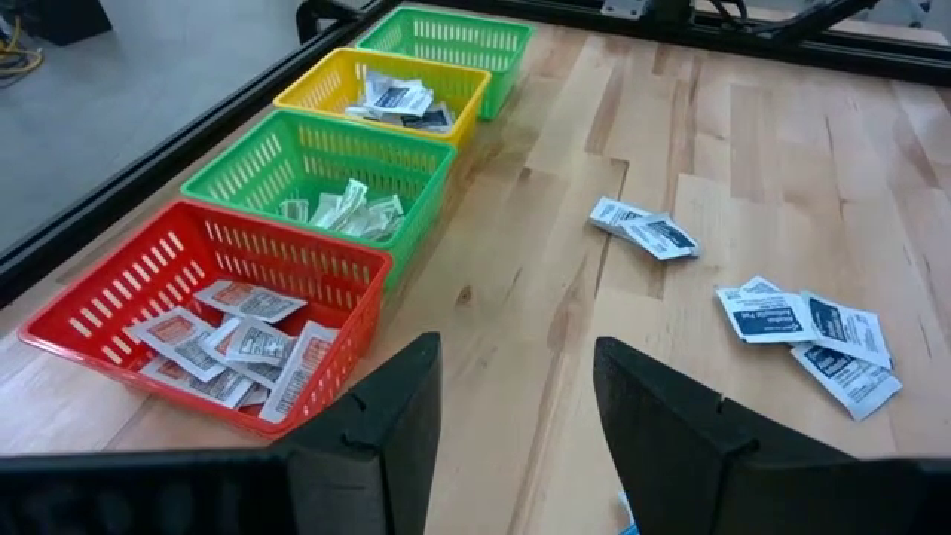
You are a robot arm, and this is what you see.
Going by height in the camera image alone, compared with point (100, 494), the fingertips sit higher.
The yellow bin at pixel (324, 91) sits 40.9 centimetres from the gripper's fingertips.
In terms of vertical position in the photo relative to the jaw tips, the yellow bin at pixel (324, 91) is further up.
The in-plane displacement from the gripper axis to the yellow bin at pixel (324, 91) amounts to 15.3 centimetres left and 6.6 centimetres up.
